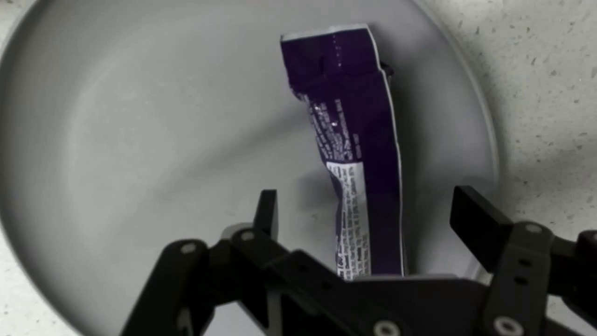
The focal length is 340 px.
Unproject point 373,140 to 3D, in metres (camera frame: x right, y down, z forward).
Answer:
(0.031, -0.010, 0.146)

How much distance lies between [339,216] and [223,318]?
0.368ft

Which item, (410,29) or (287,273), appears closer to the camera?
(287,273)

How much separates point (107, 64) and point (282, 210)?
0.12m

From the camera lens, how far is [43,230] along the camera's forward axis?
0.651 feet

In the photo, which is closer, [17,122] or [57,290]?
[17,122]

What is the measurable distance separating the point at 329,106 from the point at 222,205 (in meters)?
0.09

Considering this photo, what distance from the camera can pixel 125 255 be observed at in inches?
8.14

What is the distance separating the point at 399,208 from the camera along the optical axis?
0.16 metres

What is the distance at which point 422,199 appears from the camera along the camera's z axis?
183mm

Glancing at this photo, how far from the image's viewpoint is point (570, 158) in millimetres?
175

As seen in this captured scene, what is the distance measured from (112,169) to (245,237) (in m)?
0.12

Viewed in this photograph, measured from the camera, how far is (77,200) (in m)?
0.20

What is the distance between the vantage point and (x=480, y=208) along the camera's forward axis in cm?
13.4

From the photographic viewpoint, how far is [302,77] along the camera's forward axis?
14.1 centimetres

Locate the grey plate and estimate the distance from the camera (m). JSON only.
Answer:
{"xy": [140, 117], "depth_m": 0.180}

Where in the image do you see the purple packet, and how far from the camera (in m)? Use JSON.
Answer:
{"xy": [368, 154], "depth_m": 0.146}

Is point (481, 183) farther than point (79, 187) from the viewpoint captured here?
No

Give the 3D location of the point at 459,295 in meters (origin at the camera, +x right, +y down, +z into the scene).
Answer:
(0.040, 0.034, 0.087)
